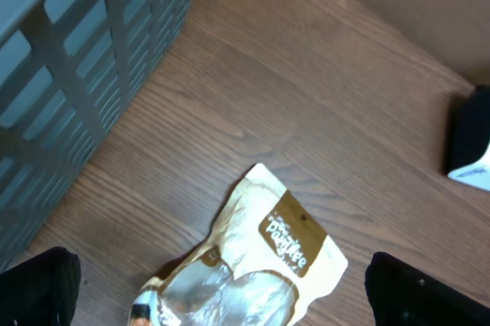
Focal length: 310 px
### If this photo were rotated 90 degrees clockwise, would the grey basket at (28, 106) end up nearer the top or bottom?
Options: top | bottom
top

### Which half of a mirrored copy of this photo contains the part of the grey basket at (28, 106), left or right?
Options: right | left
right

